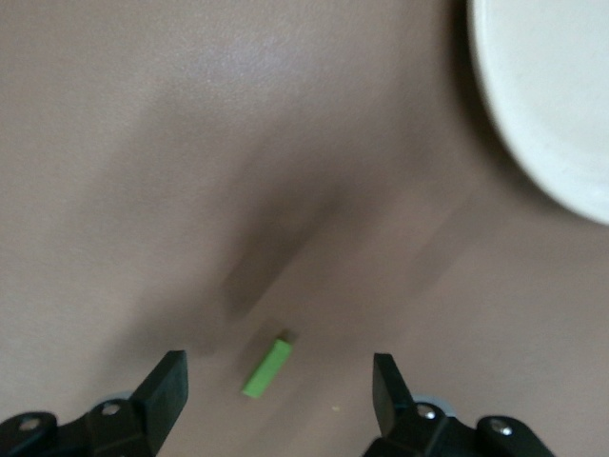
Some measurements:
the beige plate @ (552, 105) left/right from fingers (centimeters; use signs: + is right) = +12.2
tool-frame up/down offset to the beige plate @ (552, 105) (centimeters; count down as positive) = -11.5
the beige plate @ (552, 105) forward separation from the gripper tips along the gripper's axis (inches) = 0.5
